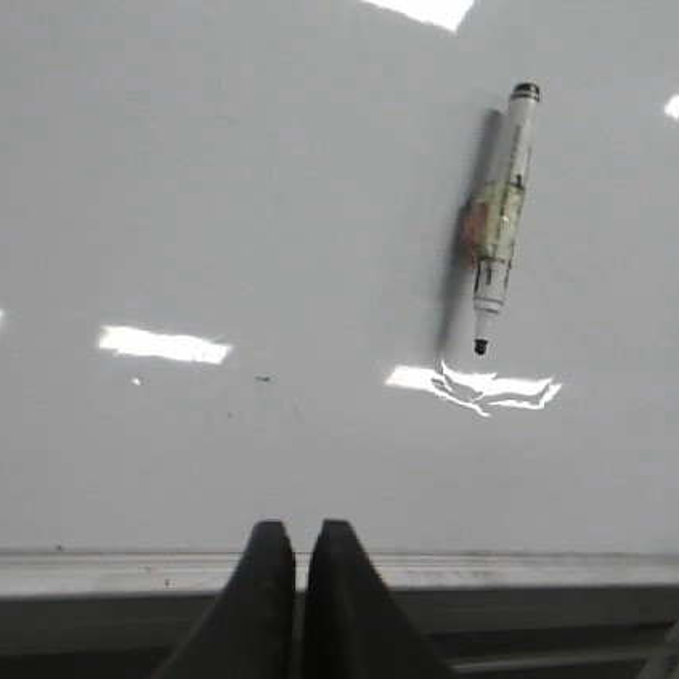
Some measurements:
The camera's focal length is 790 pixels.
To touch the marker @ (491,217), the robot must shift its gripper 9.2 centimeters to the right, 0.1 centimeters up and 27.4 centimeters forward.
